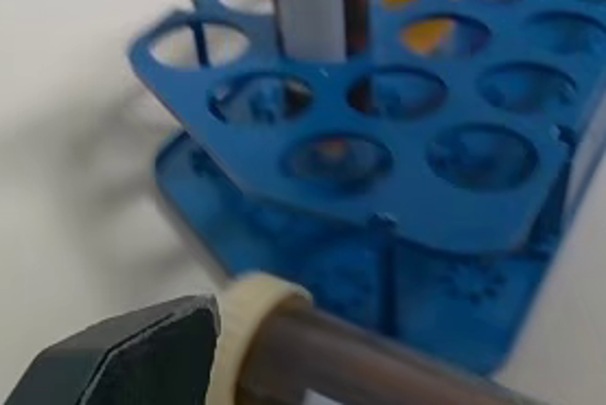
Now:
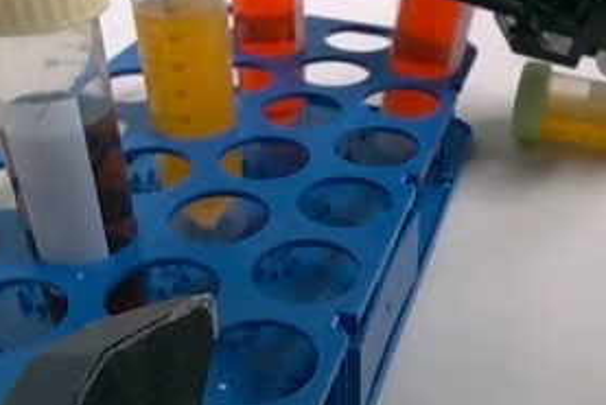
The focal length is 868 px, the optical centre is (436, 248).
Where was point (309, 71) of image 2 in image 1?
out of view
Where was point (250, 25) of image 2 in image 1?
out of view
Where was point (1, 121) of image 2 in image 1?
out of view
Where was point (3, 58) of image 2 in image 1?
out of view
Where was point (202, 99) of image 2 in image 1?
out of view
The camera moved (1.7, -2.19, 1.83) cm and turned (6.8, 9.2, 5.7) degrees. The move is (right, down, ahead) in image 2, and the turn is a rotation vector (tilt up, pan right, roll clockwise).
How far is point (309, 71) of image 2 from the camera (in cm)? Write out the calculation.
In image 1: out of view, so can't triangulate
Depth ≈ 36.2 cm
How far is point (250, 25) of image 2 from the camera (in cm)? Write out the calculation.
In image 1: out of view, so can't triangulate
Depth ≈ 33.2 cm
